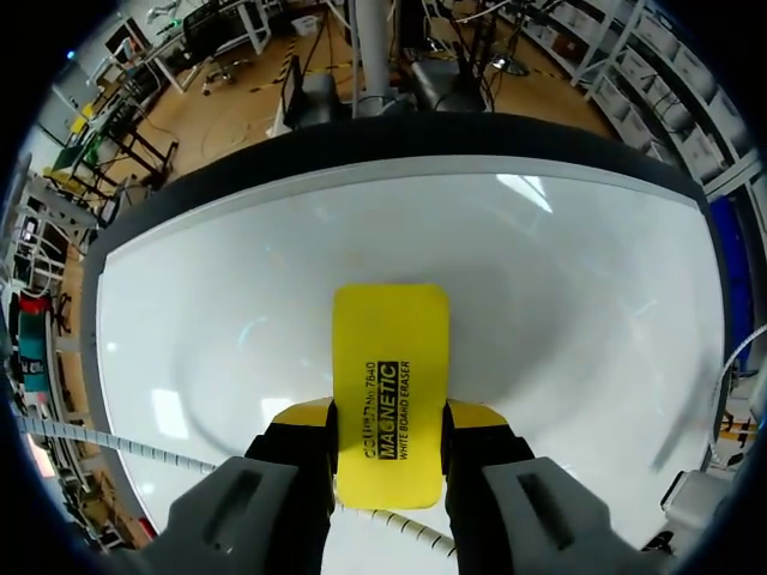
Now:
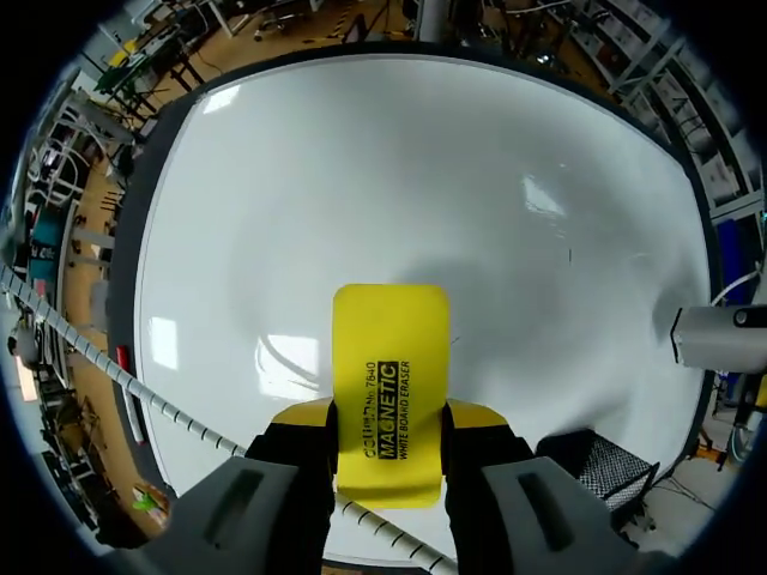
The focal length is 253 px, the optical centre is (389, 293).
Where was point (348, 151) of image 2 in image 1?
hidden
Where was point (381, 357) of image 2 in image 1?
moved
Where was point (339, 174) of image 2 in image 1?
hidden
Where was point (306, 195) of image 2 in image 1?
hidden
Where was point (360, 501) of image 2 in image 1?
moved
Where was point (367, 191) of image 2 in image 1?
hidden
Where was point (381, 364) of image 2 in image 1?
moved
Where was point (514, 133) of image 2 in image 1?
[511, 350]
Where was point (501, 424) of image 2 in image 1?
on the gripper
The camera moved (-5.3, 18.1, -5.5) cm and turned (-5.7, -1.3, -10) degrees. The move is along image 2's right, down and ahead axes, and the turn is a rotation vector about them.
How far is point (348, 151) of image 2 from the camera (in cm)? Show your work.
Same point in image 1: hidden, so can't triangulate
Depth ≈ 18.6 cm
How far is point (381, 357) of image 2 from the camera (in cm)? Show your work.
Same point in image 1: it moved, so can't triangulate
Depth ≈ 9.1 cm
